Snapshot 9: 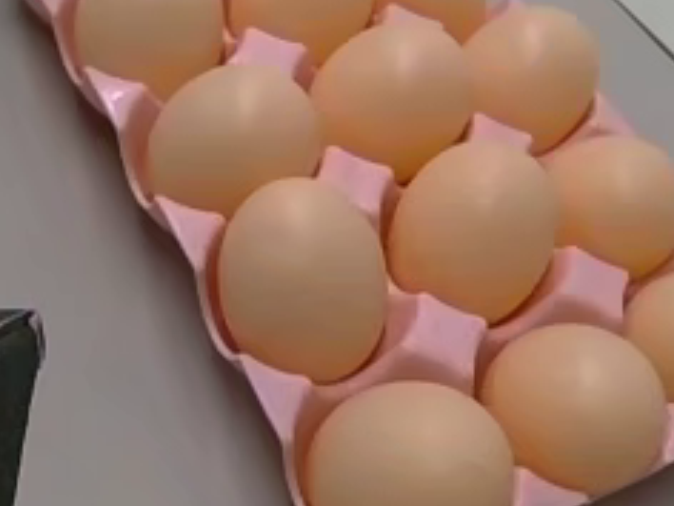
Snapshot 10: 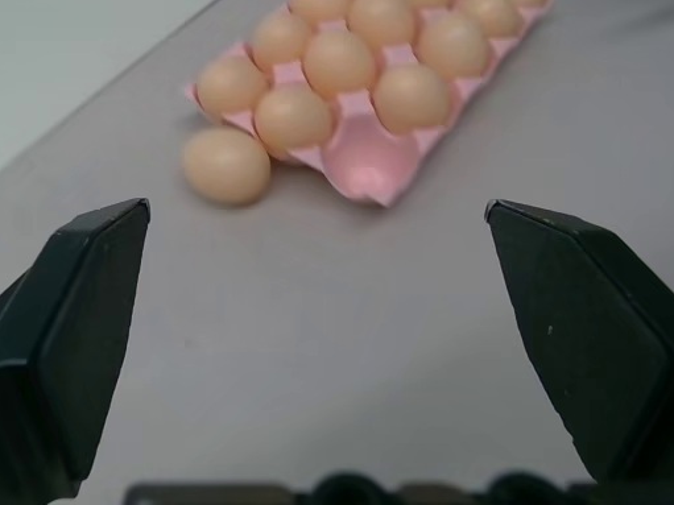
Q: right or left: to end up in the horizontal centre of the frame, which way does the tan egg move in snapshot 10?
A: right
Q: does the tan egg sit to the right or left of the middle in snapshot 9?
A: right
